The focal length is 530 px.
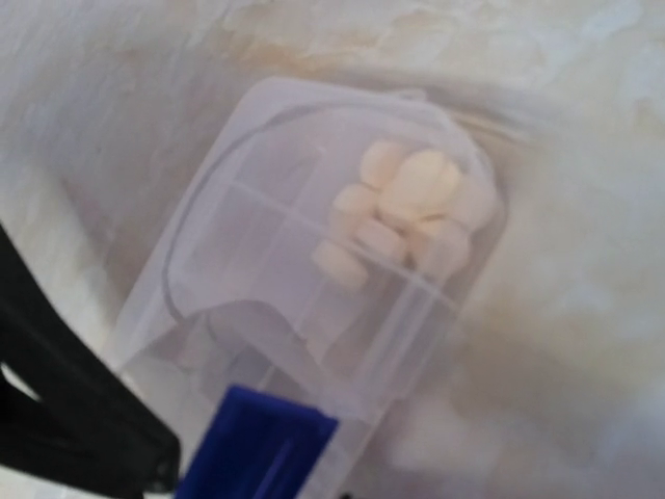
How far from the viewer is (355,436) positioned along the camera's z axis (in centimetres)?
10.3

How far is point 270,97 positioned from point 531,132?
0.080 meters

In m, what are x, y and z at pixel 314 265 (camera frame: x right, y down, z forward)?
(-0.003, 0.004, 0.123)

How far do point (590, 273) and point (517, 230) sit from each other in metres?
0.017

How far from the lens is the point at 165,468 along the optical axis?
85 millimetres

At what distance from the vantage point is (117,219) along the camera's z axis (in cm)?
18.0

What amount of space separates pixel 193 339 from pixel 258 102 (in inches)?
2.83

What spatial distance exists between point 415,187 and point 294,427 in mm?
59

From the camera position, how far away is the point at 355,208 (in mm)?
120

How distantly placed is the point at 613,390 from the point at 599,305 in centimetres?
1.5

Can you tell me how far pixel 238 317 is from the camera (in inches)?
5.18

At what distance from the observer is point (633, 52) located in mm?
95

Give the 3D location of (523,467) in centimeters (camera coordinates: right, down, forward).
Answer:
(3.4, 3.7, 8.4)

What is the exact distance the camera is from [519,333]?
0.303 ft

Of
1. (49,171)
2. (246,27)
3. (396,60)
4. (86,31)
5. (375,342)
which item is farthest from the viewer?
(86,31)

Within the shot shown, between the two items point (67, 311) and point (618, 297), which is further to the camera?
point (67, 311)

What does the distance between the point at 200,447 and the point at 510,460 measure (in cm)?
5.3

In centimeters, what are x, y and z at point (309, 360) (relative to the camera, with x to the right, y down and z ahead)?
(-0.4, 2.4, 11.5)

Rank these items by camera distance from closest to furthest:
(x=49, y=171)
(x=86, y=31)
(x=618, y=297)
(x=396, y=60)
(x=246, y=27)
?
1. (x=618, y=297)
2. (x=396, y=60)
3. (x=246, y=27)
4. (x=49, y=171)
5. (x=86, y=31)

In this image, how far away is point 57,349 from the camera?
83mm

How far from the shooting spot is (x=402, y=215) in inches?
4.38

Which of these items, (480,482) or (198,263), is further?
(198,263)

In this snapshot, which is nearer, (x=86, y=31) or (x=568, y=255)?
(x=568, y=255)
